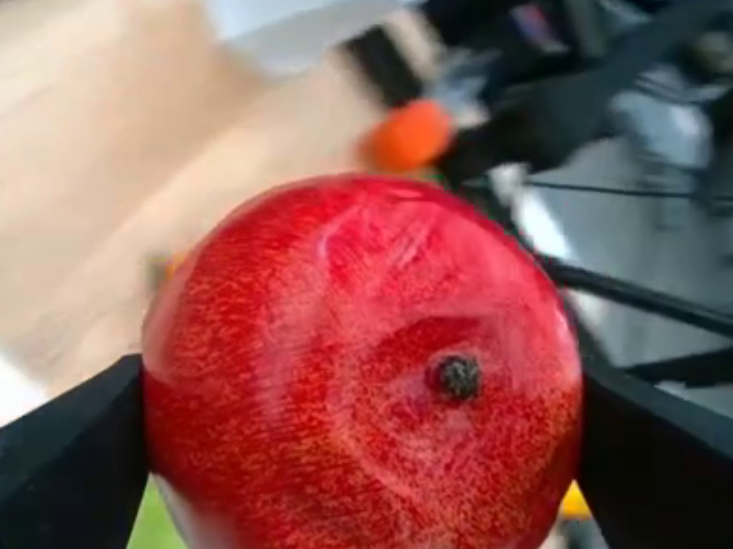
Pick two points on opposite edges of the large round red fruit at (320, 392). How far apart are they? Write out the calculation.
True span ≈ 6.3 cm
Opposite edges: (146, 396), (580, 388)
Apparent span = √((580 − 146)² + (396 − 388)²) = 434 px
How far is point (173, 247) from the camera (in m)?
0.422
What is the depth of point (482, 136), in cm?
65.2
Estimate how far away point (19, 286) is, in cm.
34.3
